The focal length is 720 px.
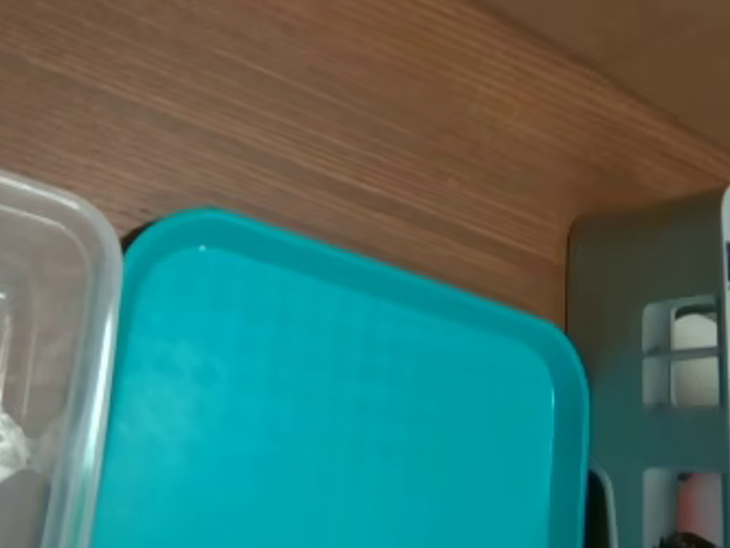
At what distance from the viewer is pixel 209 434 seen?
0.318 metres

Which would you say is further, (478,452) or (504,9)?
(504,9)

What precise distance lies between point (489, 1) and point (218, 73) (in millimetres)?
218

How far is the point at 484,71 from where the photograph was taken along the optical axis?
481 millimetres

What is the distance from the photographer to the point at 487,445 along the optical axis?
1.361 ft

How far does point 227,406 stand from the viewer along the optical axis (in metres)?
0.326

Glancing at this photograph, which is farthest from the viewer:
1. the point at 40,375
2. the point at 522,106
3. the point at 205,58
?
the point at 522,106

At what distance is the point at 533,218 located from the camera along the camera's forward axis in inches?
19.04

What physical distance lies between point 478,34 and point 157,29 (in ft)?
0.742

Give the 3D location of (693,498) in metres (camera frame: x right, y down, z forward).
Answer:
(0.178, 0.123, 0.397)

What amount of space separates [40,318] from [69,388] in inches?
3.34

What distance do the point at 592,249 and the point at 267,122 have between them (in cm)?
23.9

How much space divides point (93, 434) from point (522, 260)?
1.091 ft

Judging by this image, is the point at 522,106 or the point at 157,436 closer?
the point at 157,436

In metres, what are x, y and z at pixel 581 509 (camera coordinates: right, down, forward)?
(0.128, 0.141, 0.430)

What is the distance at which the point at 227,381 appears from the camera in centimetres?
32.8

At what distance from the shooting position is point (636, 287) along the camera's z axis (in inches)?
17.76

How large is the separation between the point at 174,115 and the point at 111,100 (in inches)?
1.22

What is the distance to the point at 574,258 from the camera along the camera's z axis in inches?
19.46

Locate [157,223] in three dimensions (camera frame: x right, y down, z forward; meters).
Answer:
(-0.092, -0.022, 0.310)

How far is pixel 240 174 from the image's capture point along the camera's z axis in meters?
0.357

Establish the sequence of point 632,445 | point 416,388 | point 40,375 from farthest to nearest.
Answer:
point 632,445 → point 416,388 → point 40,375
